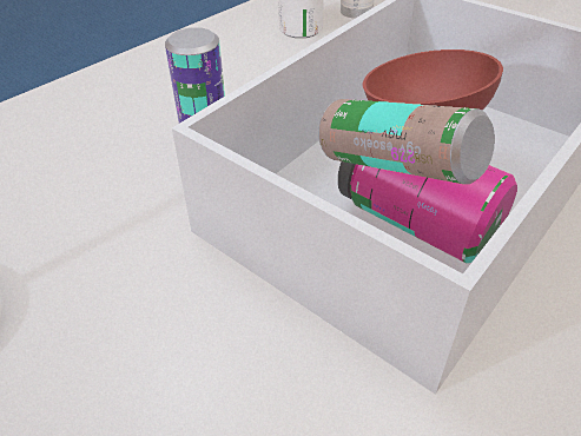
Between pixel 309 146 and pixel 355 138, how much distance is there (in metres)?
0.185

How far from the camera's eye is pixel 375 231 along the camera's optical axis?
0.356m

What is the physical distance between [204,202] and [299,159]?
158mm

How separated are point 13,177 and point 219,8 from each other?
2.154m

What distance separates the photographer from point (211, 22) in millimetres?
852

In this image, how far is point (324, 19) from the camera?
855mm

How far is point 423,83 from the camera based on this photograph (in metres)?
0.547

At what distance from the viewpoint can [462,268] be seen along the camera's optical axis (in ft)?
1.594

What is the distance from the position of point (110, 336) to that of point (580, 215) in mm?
446

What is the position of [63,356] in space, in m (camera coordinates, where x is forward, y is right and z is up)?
(0.429, -0.177, -0.108)

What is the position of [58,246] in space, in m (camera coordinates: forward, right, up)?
(0.512, -0.218, -0.027)

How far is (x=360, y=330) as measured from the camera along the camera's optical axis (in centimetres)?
42.4

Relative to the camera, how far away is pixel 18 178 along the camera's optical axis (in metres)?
0.584

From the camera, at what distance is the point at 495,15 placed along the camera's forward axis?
0.598 m

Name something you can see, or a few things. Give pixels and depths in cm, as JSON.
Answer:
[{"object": "jar", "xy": [434, 205], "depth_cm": 45.1}, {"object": "bowl", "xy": [436, 79], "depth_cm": 54.3}]

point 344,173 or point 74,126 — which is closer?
point 344,173

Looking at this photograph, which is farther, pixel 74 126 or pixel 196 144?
pixel 74 126

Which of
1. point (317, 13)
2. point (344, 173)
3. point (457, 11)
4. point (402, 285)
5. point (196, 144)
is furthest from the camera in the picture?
point (317, 13)
